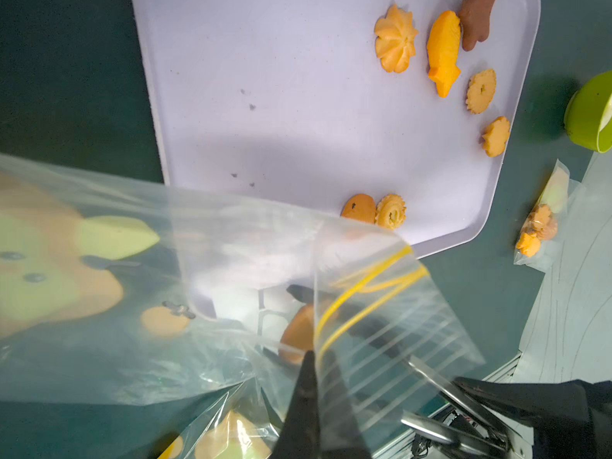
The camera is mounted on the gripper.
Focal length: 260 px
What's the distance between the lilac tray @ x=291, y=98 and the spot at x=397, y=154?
120 mm
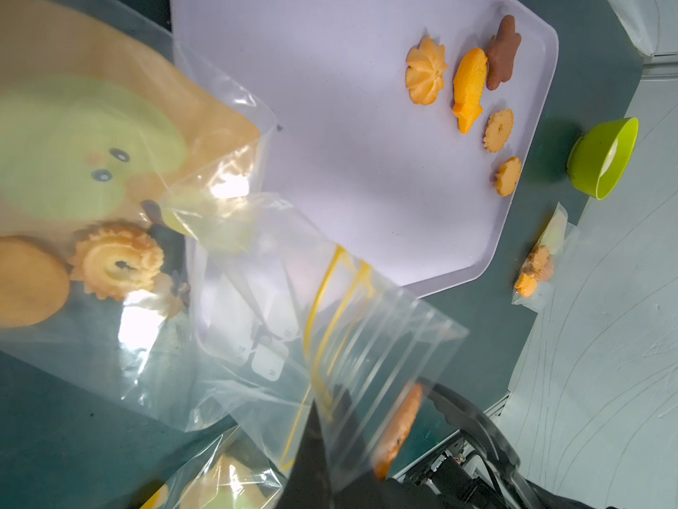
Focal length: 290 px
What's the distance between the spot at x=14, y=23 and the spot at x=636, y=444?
970 mm
